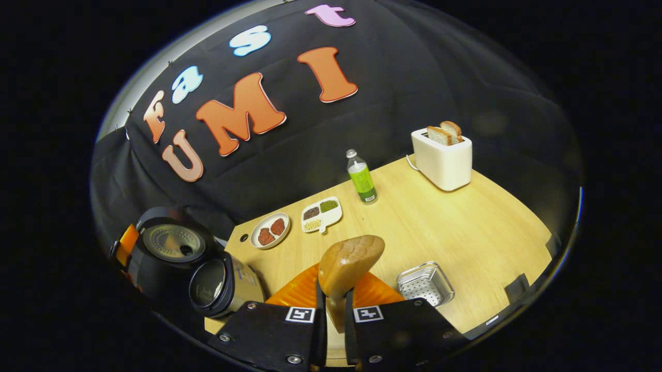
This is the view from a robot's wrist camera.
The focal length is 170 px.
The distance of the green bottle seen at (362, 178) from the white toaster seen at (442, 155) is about 25.9 centimetres.
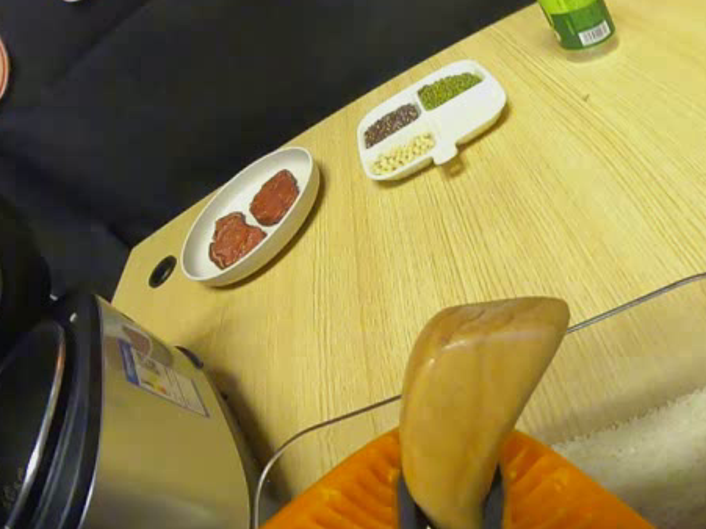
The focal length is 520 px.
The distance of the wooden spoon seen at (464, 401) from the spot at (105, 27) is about 74.5 centimetres.
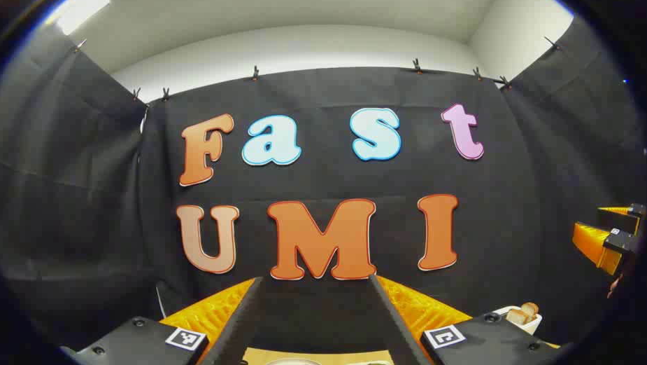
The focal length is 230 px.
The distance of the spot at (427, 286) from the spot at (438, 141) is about 62.1 centimetres.
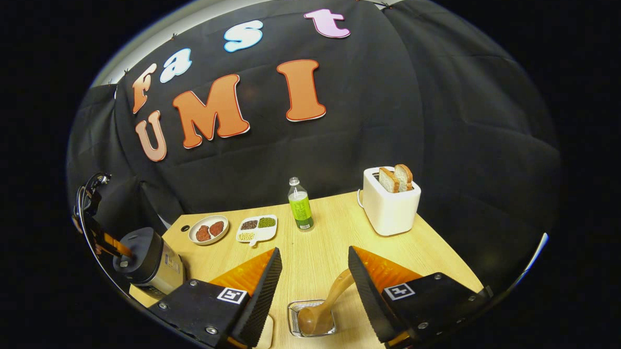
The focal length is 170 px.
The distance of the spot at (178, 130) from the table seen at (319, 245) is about 85.3 centimetres.
